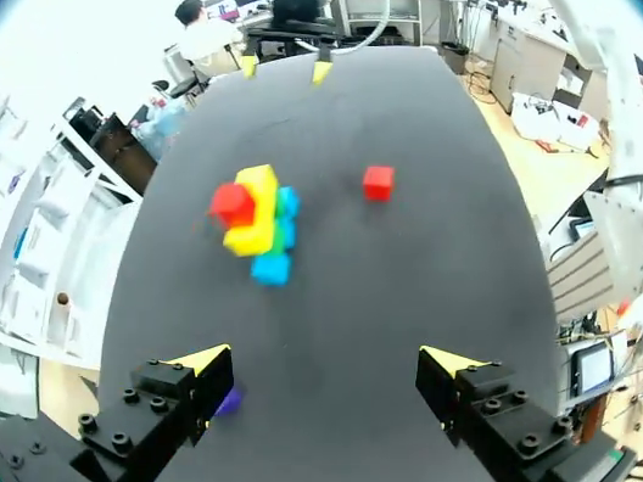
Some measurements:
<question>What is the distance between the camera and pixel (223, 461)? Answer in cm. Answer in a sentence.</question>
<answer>Relative to the camera, pixel (223, 461) sits at a depth of 19.9 cm.</answer>
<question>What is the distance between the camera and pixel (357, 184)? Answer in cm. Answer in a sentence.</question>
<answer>Relative to the camera, pixel (357, 184) sits at a depth of 34.3 cm.</answer>
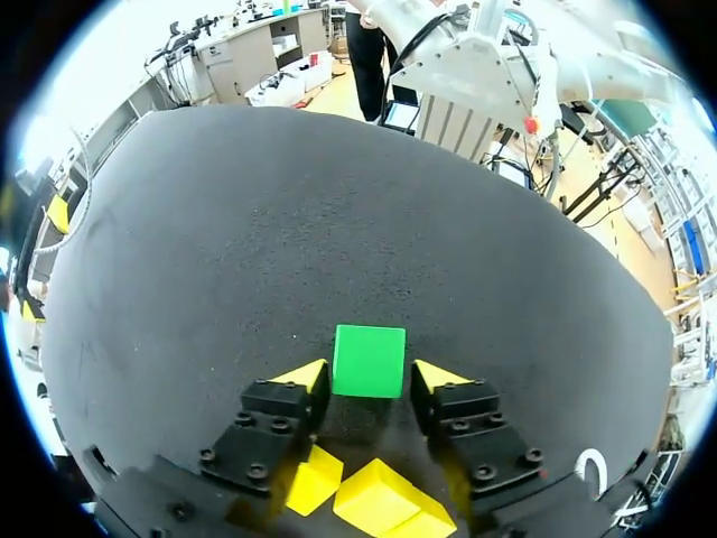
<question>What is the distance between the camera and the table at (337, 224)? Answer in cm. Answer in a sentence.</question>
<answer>Relative to the camera, the table at (337, 224) sits at a depth of 15.1 cm.</answer>
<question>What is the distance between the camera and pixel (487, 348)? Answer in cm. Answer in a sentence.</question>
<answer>Relative to the camera, pixel (487, 348) sits at a depth of 12.5 cm.</answer>
